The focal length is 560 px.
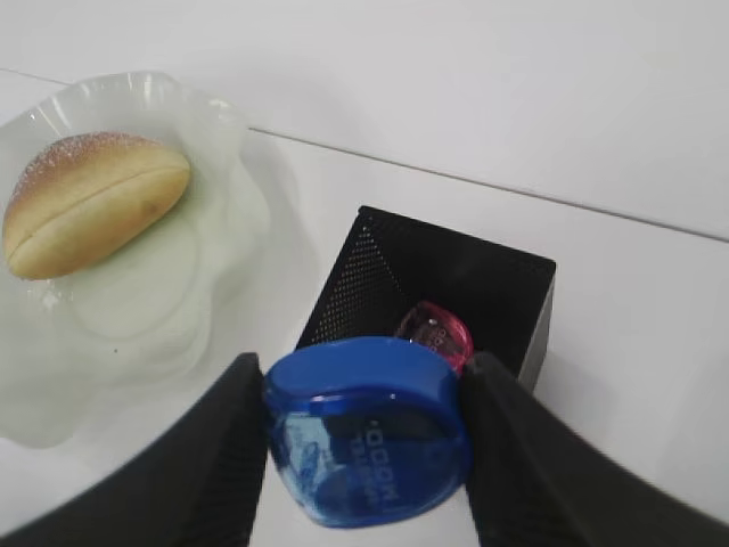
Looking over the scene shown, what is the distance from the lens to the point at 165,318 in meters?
0.333

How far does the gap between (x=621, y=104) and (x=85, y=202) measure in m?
0.303

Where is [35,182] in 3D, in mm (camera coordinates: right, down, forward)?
(-185, -39, 315)

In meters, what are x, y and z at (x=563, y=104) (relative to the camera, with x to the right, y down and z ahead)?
(0.113, -0.085, 0.324)

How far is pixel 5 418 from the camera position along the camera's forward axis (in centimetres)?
27.5

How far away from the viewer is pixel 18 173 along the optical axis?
13.99 inches

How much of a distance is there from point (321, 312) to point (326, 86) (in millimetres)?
224

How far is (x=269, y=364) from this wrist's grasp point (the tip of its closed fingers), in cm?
19.6

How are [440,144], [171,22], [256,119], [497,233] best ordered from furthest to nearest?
1. [171,22]
2. [256,119]
3. [440,144]
4. [497,233]

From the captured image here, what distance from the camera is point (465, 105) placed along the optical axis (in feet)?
1.119

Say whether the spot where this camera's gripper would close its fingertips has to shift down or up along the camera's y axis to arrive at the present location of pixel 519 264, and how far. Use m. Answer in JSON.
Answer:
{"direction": "up", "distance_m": 0.021}

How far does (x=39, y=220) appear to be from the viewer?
310mm

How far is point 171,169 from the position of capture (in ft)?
1.086

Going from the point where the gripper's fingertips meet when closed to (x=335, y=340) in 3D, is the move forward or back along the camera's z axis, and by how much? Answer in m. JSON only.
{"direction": "forward", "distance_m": 0.091}

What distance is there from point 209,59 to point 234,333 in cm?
21.5

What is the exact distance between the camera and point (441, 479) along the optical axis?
0.109m

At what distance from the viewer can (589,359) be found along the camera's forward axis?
265 millimetres

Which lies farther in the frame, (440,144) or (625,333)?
(440,144)

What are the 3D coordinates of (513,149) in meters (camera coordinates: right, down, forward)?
(0.084, -0.059, 0.321)

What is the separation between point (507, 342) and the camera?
26.1 centimetres

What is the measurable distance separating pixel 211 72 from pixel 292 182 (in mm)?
124

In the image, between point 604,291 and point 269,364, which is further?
point 269,364

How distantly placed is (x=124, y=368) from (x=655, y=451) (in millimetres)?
277

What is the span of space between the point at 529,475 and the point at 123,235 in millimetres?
308

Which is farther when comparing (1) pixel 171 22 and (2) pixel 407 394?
(1) pixel 171 22

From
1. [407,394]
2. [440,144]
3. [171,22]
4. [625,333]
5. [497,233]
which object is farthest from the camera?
[171,22]

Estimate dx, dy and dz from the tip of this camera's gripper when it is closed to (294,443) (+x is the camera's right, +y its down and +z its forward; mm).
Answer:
(-13, 11, -14)
